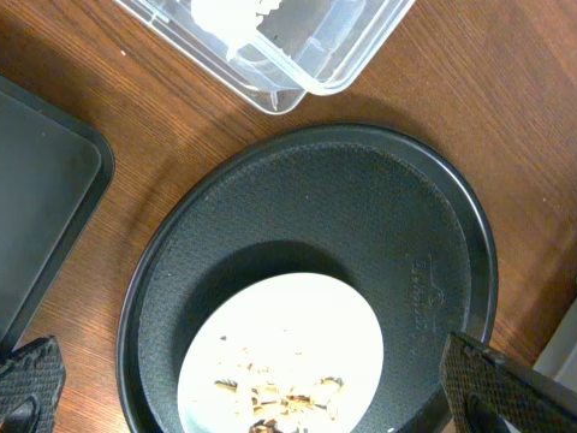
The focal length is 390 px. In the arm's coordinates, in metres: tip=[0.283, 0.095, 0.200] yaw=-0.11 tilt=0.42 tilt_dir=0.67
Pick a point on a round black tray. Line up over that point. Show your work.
Round black tray: pixel (339, 202)
Going straight down, the gripper lands at: (169, 218)
Offset right in the picture: about 0.144 m
Offset up in the picture: about 0.007 m
Picture right, in the arm's axes = (cos(yaw), sin(yaw)) = (cos(-0.11), sin(-0.11)) = (0.994, -0.110)
Picture up, in the arm's axes = (-sin(yaw), cos(yaw)) = (0.110, 0.994)
Move = offset right * picture right + offset up * picture up = 0.144 * (0.994, -0.110) + 0.007 * (0.110, 0.994) = (0.144, -0.009) m
Goal = tip + move = (0.283, 0.095) + (0.144, -0.009) = (0.427, 0.086) m
Length of the move = sqrt(0.144^2 + (-0.009)^2) = 0.144 m
Lined up to begin with (within 0.02 m)? 0.144 >= 0.02, so no
